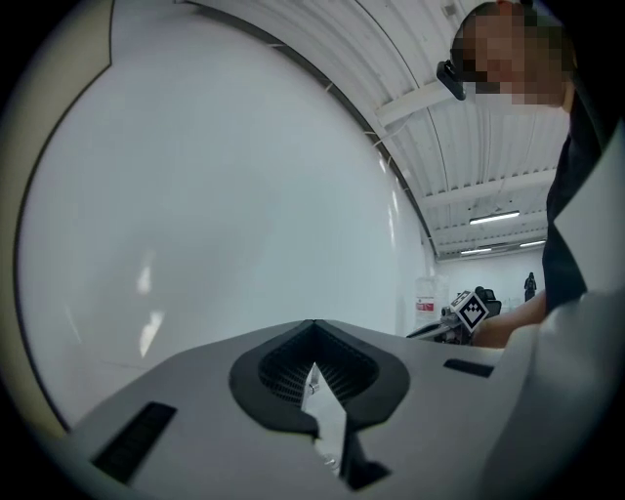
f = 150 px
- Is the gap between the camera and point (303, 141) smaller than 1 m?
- yep
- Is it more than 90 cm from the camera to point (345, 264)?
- nope
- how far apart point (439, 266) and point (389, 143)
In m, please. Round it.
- approx. 6.07 m
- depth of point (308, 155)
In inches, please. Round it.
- approx. 25 in
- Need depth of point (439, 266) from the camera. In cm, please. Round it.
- approx. 502 cm
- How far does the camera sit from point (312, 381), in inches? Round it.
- approx. 16 in
